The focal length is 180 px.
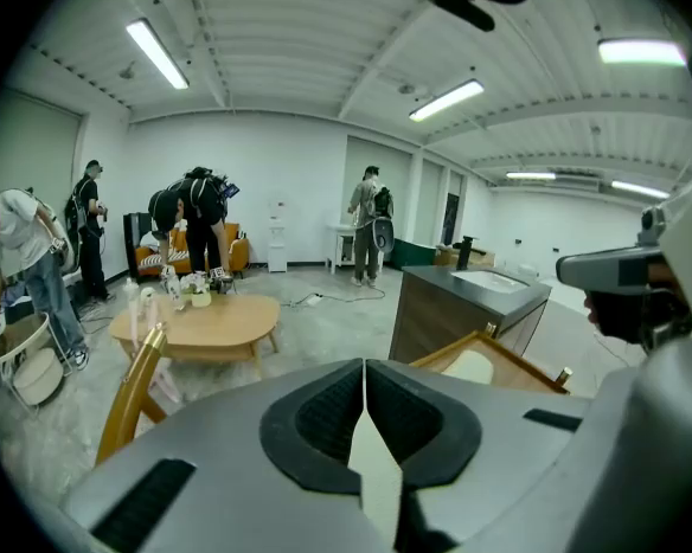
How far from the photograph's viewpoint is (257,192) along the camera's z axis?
2.496 m

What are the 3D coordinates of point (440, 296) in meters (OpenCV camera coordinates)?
(0.340, 0.074, 0.595)

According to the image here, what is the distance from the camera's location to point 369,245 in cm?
232.2

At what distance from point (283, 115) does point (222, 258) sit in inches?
101.71

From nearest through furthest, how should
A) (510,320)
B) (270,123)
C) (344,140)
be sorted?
1. (510,320)
2. (270,123)
3. (344,140)

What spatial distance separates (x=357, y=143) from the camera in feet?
9.035

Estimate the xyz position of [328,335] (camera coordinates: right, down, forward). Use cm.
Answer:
(-14.4, 48.6, 143.3)

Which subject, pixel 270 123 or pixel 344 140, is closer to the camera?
pixel 270 123

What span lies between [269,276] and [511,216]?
5960 mm

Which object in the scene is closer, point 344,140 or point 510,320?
point 510,320

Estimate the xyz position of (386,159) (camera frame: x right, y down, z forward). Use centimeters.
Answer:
(75.2, -226.2, 301.4)

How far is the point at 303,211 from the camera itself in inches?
110.79

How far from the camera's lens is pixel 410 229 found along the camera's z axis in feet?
11.805

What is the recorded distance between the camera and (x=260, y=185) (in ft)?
8.096

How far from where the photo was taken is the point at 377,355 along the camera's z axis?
1246mm

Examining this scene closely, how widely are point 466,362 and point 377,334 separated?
1205 mm

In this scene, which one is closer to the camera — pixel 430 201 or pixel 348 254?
pixel 348 254

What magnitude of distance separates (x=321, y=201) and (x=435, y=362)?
2.960 meters

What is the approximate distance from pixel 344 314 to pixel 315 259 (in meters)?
1.646

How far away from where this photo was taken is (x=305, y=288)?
2.269m

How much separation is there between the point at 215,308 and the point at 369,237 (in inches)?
71.77

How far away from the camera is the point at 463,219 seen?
391.3 centimetres

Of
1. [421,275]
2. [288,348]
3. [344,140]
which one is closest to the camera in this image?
[421,275]
